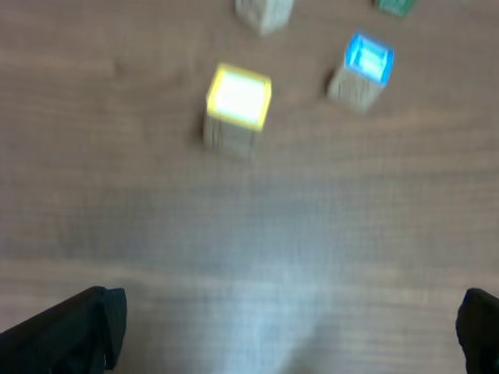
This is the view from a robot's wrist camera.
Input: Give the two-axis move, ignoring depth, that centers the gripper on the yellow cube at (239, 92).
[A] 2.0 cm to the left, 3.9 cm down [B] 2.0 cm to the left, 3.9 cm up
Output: [B] 2.0 cm to the left, 3.9 cm up
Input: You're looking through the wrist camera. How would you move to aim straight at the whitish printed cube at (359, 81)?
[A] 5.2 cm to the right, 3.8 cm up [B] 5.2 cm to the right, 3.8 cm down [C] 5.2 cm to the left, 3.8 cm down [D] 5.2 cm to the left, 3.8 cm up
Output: [A] 5.2 cm to the right, 3.8 cm up
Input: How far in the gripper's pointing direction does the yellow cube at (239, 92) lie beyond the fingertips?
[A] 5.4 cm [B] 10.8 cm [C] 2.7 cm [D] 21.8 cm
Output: [B] 10.8 cm
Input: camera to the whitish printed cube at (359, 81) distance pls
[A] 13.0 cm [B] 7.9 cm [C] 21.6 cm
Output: [C] 21.6 cm
